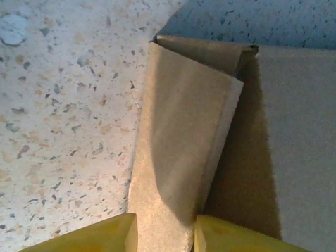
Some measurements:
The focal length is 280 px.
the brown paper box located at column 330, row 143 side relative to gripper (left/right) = right
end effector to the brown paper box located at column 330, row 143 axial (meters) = 0.015
